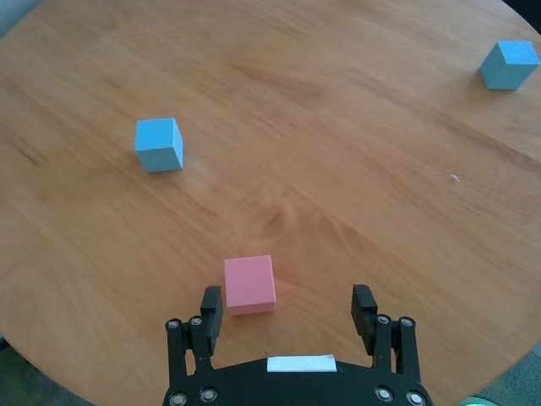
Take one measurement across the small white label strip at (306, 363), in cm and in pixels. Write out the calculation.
True size ≈ 2.2 cm
Endpoints: (267, 363), (335, 363)
Size in pixels = 335 - 267 = 68 px
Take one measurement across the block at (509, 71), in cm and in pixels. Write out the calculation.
True size ≈ 4.2 cm
Endpoints: (509, 41), (509, 89)
Size in pixels = 89 - 41 = 48 px
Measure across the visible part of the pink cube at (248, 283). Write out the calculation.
True size ≈ 3.5 cm
Endpoints: (246, 257), (252, 312)
Size in pixels = √((252 - 246)² + (312 - 257)²) = 55 px
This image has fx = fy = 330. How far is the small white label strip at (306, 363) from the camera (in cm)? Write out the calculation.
Distance from the camera = focal length × true size / size in pixels = 330 × 2.2 / 68 = 10.7 cm
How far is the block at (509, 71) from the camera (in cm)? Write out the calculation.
Distance from the camera = focal length × true size / size in pixels = 330 × 4.2 / 48 = 28.9 cm
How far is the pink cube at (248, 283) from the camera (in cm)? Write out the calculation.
Distance from the camera = focal length × true size / size in pixels = 330 × 3.5 / 55 = 21.0 cm
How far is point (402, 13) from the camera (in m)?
0.372
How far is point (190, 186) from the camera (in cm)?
26.9
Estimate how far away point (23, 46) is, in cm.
35.0
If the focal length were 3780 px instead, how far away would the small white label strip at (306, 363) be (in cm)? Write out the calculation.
Distance from the camera = focal length × true size / size in pixels = 3780 × 2.2 / 68 = 122.3 cm
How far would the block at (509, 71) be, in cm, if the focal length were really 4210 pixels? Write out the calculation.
Distance from the camera = focal length × true size / size in pixels = 4210 × 4.2 / 48 = 368.4 cm
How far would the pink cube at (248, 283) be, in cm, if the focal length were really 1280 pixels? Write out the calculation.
Distance from the camera = focal length × true size / size in pixels = 1280 × 3.5 / 55 = 81.5 cm
